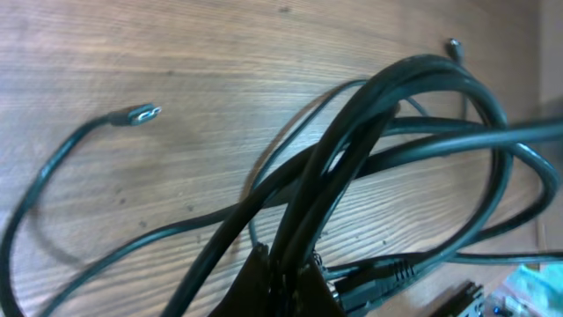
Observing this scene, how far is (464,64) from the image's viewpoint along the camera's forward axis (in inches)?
18.22

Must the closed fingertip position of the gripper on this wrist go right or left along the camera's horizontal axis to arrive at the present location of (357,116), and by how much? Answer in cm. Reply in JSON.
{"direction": "right", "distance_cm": 2.2}

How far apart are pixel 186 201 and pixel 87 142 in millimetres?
76

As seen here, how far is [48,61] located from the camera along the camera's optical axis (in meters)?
0.166

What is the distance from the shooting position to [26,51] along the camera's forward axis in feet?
0.527

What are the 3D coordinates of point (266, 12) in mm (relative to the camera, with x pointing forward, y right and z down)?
(249, -14, -128)

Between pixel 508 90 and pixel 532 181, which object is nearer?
pixel 508 90

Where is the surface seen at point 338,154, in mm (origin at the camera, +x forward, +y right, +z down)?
(84, 17, -1)

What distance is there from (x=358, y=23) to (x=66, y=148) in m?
0.297

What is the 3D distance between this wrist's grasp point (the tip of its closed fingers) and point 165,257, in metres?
0.146

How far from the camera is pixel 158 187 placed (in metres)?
0.204

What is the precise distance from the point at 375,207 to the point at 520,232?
544mm

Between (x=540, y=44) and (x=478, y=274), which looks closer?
(x=478, y=274)

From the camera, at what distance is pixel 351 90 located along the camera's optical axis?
314mm

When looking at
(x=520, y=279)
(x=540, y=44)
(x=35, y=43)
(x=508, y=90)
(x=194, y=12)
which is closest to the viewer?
(x=35, y=43)

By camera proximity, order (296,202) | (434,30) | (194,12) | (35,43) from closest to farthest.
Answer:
(296,202) < (35,43) < (194,12) < (434,30)

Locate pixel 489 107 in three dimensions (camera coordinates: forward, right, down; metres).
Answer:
(0.101, 0.075, -0.018)

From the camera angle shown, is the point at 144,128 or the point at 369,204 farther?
the point at 369,204

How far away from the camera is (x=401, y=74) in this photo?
84 mm

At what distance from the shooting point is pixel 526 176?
2.169 feet

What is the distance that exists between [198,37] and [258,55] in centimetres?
5.2

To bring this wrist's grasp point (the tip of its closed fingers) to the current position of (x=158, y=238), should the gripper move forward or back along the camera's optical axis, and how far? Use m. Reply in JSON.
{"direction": "forward", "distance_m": 0.109}

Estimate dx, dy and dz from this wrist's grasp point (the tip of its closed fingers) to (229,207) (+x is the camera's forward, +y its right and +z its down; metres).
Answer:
(0.139, -0.042, 0.006)

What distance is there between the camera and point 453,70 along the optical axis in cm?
9.2

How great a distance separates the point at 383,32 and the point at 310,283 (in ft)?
1.145

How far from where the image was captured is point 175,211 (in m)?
0.211

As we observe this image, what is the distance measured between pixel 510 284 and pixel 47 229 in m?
2.644
